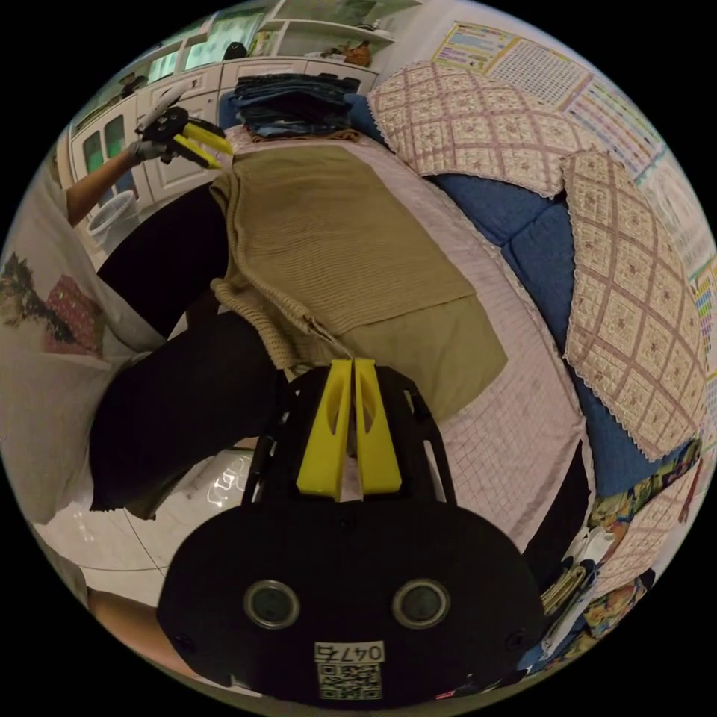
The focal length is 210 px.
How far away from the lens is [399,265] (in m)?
0.44

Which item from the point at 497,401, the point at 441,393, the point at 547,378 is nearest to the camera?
the point at 441,393

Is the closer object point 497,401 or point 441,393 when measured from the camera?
point 441,393

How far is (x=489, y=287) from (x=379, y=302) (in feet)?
1.37

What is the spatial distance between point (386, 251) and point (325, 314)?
0.23 metres

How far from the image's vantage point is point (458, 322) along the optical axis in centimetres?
43.8

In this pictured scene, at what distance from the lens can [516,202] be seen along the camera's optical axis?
1.754 ft

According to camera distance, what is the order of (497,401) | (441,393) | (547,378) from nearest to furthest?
1. (441,393)
2. (497,401)
3. (547,378)

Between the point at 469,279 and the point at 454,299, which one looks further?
the point at 469,279

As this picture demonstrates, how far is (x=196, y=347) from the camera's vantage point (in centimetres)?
25.9

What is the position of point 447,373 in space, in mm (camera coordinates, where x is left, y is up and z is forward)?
(-169, -21, 385)

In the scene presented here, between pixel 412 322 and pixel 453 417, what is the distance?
8.00 inches

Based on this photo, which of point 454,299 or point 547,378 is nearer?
point 454,299

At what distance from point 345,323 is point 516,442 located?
0.49 meters

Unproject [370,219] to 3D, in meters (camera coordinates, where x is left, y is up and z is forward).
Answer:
(-0.026, 0.366, 0.466)

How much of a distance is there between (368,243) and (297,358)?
0.32 meters

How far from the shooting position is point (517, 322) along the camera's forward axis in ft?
1.80

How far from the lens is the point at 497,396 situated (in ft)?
1.41

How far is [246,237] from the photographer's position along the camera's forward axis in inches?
13.41

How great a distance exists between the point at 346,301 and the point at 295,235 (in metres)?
0.19

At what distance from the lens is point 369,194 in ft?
1.67

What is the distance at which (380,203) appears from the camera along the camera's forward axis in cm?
50.6

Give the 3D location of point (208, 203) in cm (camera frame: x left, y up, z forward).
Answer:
(32.3, 33.8, 29.6)
